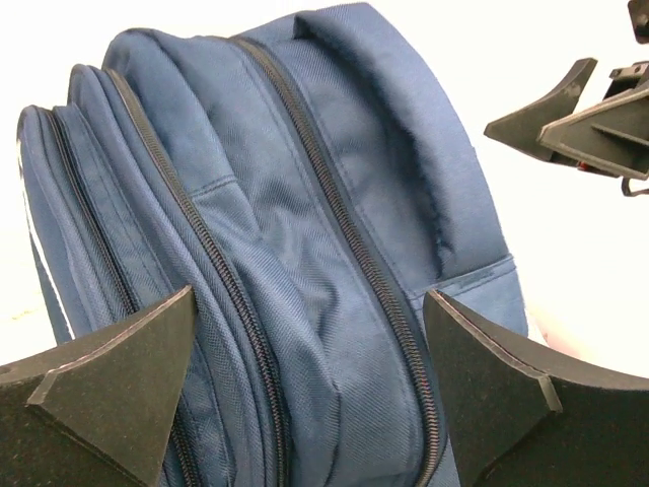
Tell me how far into the scene pixel (532, 181) sits, measured from the camera.
(A) 227.2 cm (B) 81.4 cm (C) 161.3 cm (D) 114.6 cm
B
What depth does the camera see pixel (620, 38) at?
(A) 38.1 cm (B) 126.5 cm (C) 69.5 cm
C
Does pixel (90, 60) or pixel (228, 292) sit farther from the camera?
(A) pixel (228, 292) (B) pixel (90, 60)
B
Tell me the distance from the camera to pixel (567, 237).
(A) 131.5 cm (B) 79.0 cm
B
What's the depth to pixel (94, 463)?
(A) 12.5 cm (B) 8.4 cm
B
What's the depth to pixel (112, 373)?
(A) 2.2 cm (B) 9.0 cm (C) 4.5 cm
B
Can you measure pixel (532, 181) to pixel (94, 463)?
(A) 280.4 cm (B) 191.2 cm (C) 88.9 cm (D) 130.3 cm
C
